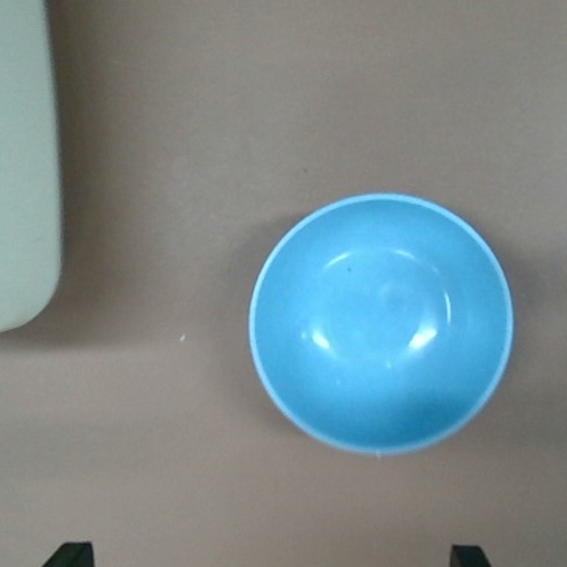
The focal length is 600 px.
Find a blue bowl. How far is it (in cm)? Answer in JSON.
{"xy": [382, 306], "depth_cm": 34.7}
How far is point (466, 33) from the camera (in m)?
0.33
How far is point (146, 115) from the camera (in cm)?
34.7
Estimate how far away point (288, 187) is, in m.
0.35
